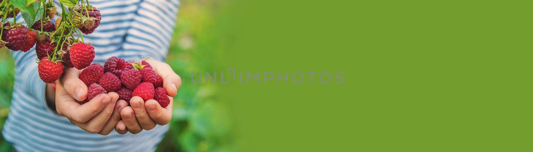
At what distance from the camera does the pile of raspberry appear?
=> 539 millimetres
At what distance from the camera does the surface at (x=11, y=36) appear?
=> 426 millimetres
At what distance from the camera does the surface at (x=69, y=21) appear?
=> 452 millimetres
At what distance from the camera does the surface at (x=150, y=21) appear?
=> 654 millimetres
